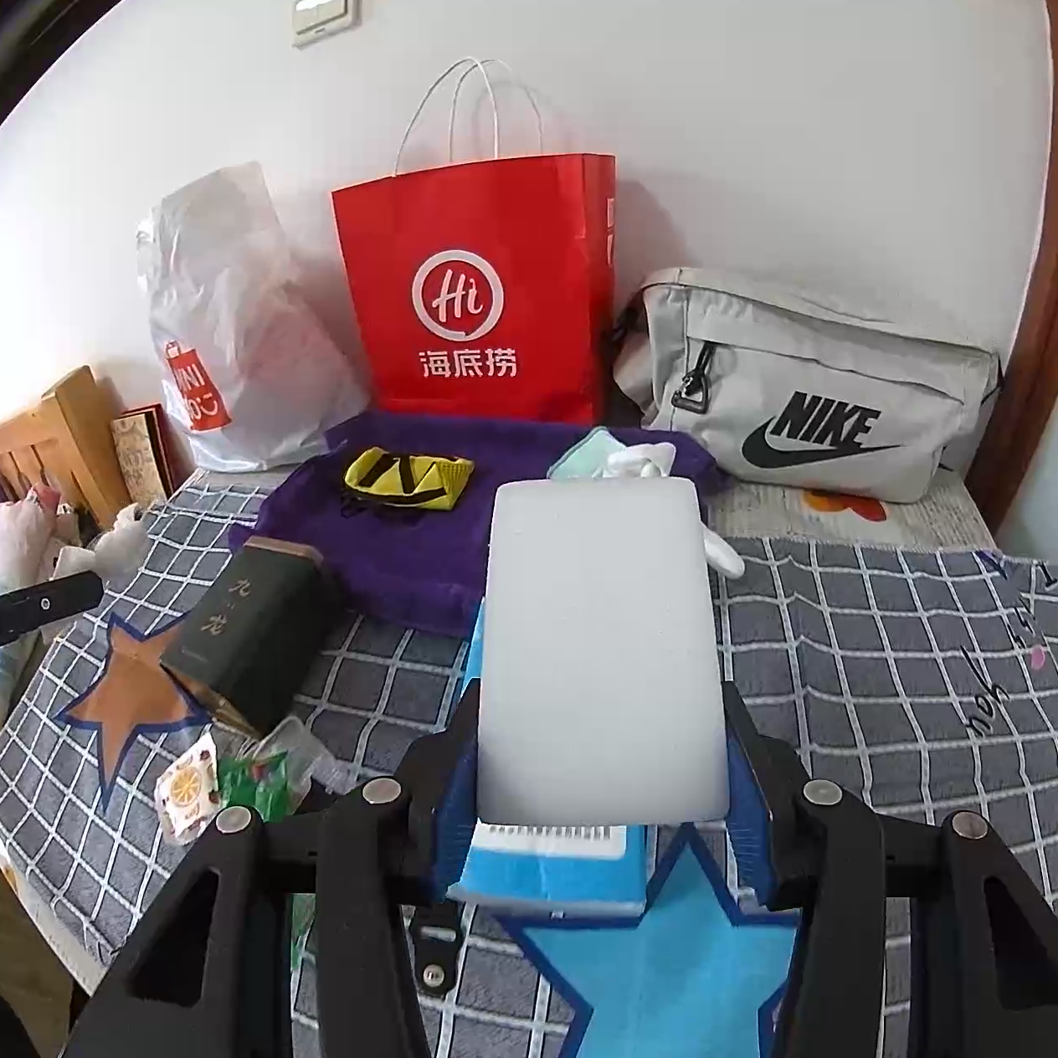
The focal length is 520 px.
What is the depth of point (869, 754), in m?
0.26
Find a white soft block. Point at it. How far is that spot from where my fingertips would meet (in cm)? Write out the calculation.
Where the fingertips would meet: pixel (606, 704), depth ≈ 12.9 cm
White soft block: pixel (598, 680), depth ≈ 10.4 cm
Forward = object depth − fingertip depth = 10.4 − 12.9 = -2.5 cm
Right of the fingertips ≈ -0.2 cm
Down from the fingertips ≈ -1.2 cm
Straight-line distance = √(forward² + right² + down²) = √((-2.5)² + (-0.2)² + (-1.2)²) = 2.8 cm
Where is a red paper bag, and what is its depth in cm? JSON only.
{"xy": [482, 269], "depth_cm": 36.6}
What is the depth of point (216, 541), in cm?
39.8
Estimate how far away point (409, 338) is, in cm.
42.1
